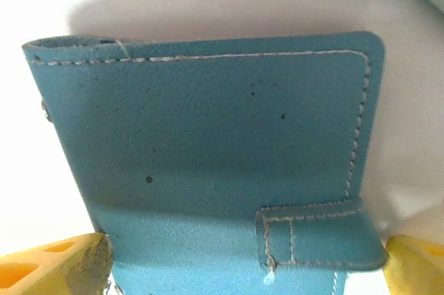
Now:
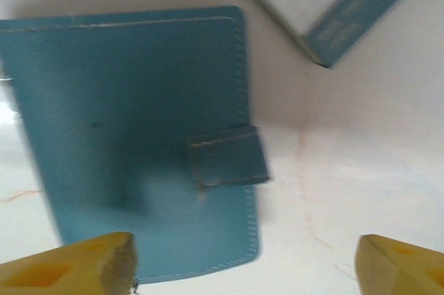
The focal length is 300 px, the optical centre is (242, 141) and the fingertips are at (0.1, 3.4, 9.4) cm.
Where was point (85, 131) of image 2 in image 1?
[128, 188]
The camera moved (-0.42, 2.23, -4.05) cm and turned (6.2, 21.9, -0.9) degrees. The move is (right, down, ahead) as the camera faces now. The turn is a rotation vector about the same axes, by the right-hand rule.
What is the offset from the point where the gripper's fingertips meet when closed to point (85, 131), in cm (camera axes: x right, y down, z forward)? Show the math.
Match in image 1: (128, 188)
Lens distortion: small
Without the rotation = (128, 188) rotated by (-6.2, -21.9, 0.9) degrees = (-43, 237)
Parallax in x = -43 - 85 = -128 px
Pixels from centre = -43 - 242 = -285 px
Depth = (focal length · move right - pixels from centre · move ahead) / parallax = (300 · (-0.42) - (-285) · (-4.05)) / (-128) = (-126 - 1154.25) / (-128) = -1280.25 / (-128) = 10.0 cm
Right of the camera = (x - centre x) · depth / focal length = (85 - 242) · 10.0 / 300 = -5.2 cm
Down from the camera = (y - centre y) · depth / focal length = (131 - 141) · 10.0 / 300 = -0.3 cm
From the fingertips = (right, down, depth) - fingertips = (-5.2, -0.3, 10.0) - (0.1, 3.4, 9.4) = (-5.3, -3.7, 0.6) cm
Between the fingers? no
